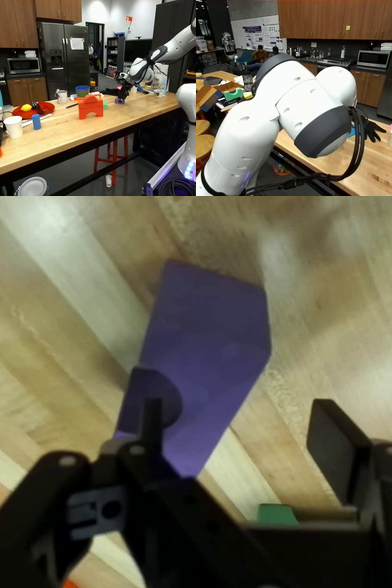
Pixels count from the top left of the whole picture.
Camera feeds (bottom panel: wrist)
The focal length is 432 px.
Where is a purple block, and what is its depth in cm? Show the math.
Location: (212, 320)
Edge pixels: (140, 356), (250, 390)
Size in pixels = sqrt((250 - 140)^2 + (390 - 356)^2) = 115 px
True size: about 3.7 cm
Distance = focal length * true size / size in pixels = 432 * 3.7 / 115 = 13.9 cm
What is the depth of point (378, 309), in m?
0.16
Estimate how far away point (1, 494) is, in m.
0.29
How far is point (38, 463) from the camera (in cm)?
11.2
